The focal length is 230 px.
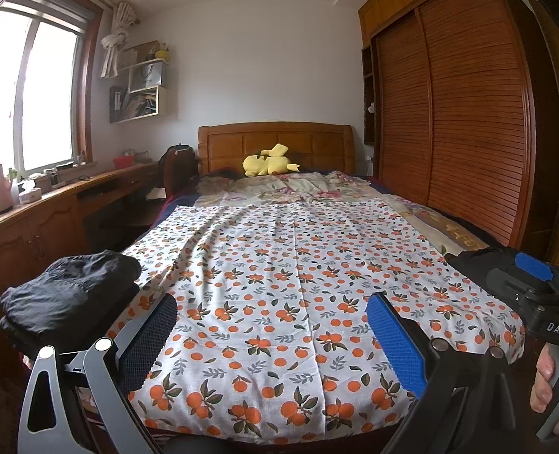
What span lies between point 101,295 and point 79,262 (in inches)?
6.34

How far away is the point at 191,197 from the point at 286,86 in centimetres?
147.1

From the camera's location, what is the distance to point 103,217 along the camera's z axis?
124.9cm

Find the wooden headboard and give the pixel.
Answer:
[273,141]

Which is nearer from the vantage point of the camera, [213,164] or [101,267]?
[101,267]

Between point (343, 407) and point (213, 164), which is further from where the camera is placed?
point (213, 164)

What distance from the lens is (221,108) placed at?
203.3cm

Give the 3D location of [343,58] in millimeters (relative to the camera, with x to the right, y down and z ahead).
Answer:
(686, -1768, 1927)

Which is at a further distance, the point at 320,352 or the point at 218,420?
the point at 320,352

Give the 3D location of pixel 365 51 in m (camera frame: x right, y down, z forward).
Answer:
(0.922, -1.853, 1.841)

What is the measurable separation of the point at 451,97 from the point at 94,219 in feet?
7.318

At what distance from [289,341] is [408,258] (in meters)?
0.521

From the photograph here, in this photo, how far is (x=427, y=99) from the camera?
1.086 metres

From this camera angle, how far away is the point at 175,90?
1905 millimetres

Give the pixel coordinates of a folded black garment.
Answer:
[68,297]

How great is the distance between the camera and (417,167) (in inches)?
52.28

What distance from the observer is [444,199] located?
1.086m

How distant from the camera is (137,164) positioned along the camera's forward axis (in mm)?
1878

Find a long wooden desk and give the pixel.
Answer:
[45, 209]

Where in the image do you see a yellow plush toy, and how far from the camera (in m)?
(268,162), 1.967 m

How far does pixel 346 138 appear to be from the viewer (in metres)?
2.160
